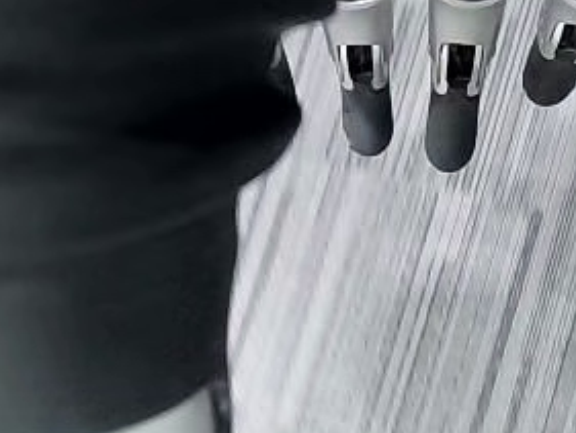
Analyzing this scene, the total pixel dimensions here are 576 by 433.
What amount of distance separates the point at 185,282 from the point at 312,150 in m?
0.589

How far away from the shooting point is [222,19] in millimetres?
49

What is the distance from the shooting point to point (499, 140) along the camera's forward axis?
547 mm

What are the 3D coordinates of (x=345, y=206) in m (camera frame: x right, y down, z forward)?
(0.058, -0.010, 0.621)

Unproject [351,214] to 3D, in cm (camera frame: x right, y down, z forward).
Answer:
(6.4, -0.1, 61.6)

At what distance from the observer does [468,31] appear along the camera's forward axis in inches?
5.00

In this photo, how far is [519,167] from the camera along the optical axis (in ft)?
1.757

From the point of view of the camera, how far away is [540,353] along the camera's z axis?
1.687ft

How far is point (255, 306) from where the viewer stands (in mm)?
662

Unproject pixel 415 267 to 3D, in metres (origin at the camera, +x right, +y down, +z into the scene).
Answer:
(0.120, 0.050, 0.577)

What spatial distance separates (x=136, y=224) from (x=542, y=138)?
1.769 ft

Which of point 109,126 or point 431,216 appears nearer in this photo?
point 109,126

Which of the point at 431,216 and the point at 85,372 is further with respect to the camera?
the point at 431,216

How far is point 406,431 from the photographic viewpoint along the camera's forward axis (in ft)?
1.859

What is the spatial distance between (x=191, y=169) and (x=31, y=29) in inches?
0.58

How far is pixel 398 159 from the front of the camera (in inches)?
23.46

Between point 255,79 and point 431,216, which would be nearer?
point 255,79

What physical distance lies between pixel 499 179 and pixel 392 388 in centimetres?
21.9

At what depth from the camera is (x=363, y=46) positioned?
0.128m

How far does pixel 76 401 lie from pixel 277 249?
0.590 metres

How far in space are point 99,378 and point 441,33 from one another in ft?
0.332
